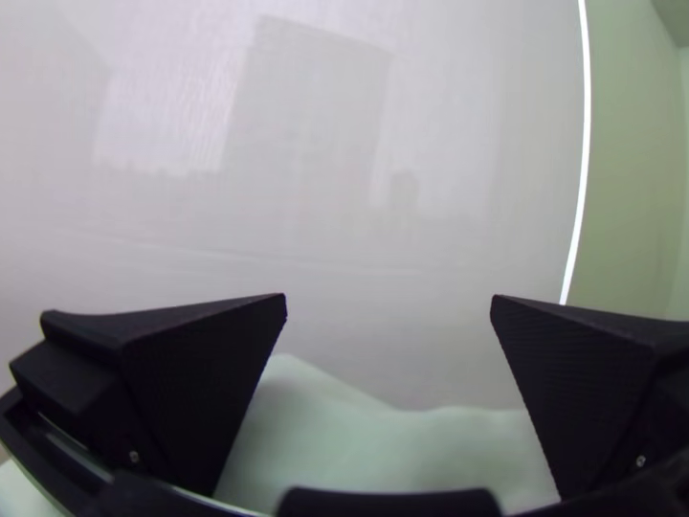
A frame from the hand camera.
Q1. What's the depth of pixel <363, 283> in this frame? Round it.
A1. about 14 in

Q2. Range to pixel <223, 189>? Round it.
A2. about 11 in

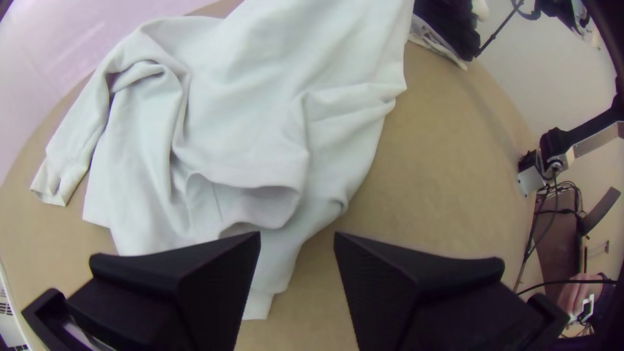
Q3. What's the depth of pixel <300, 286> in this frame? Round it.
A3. about 7 in

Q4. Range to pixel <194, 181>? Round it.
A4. about 8 in

